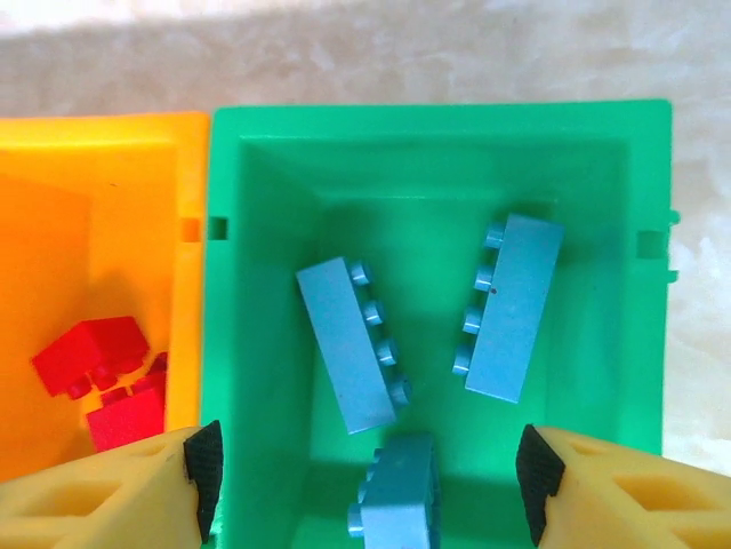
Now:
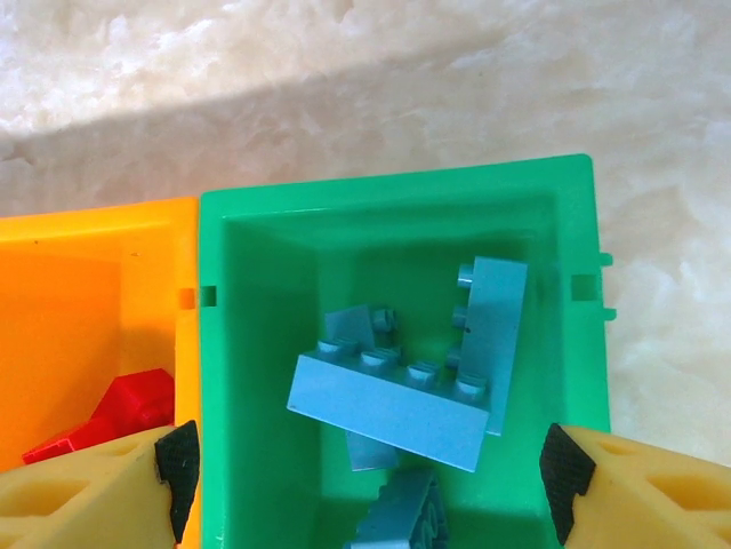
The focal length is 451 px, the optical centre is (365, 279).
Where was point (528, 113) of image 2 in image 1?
[561, 69]
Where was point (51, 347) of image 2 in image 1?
[9, 281]
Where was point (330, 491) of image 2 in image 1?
[319, 453]
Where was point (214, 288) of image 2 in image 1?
[225, 220]
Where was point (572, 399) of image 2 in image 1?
[626, 363]
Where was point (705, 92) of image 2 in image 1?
out of view
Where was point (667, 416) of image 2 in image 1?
[672, 391]
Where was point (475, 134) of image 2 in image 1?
[504, 86]
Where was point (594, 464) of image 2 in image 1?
on the gripper
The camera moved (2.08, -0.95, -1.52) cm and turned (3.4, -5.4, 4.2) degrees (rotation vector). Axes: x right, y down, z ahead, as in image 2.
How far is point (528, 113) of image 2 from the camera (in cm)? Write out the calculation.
Match in image 1: (561, 69)
Lens distortion: small
Without the rotation = (561, 69) rotated by (-3.4, 5.4, -4.2) degrees = (592, 77)
Parallax in x = 592 - 528 = 64 px
Pixels from centre = 592 - 365 = 227 px
Depth = (focal length × move right - pixels from centre × move ahead) / parallax = (451 × 2.08 - 227 × (-1.52)) / 64 = (938.08 - (-345.04)) / 64 = 1283.12 / 64 = 20.0 cm
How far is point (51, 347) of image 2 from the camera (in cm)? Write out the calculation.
Match in image 1: (9, 281)
Lens distortion: small
Without the rotation = (9, 281) rotated by (-3.4, 5.4, -4.2) degrees = (74, 330)
Parallax in x = 74 - 51 = 23 px
Pixels from centre = 74 - 365 = -291 px
Depth = (focal length × move right - pixels from centre × move ahead) / parallax = (451 × 2.08 - (-291) × (-1.52)) / 23 = (938.08 - 442.32) / 23 = 495.76 / 23 = 21.6 cm
